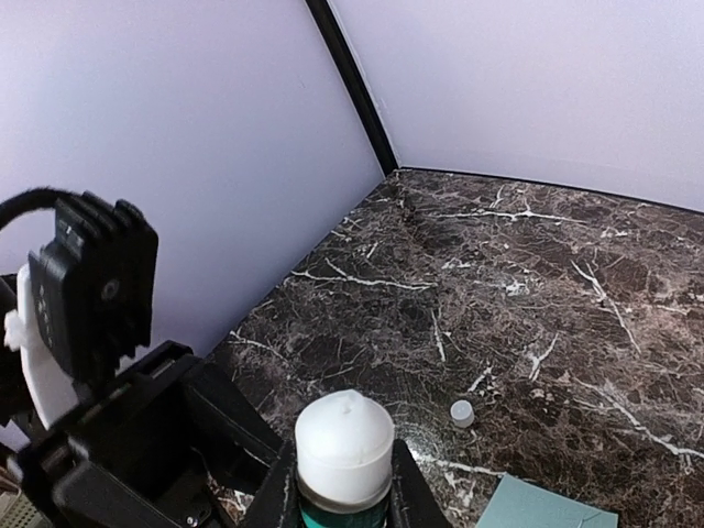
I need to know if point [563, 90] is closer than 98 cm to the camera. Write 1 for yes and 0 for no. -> 1
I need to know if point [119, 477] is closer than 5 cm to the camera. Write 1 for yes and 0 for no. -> 0
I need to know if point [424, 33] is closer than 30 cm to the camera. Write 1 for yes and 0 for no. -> 0
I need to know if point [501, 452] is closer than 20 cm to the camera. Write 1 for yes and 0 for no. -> 0
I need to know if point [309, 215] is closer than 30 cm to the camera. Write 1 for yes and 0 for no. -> 0
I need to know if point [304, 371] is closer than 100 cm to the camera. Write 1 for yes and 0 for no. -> 1
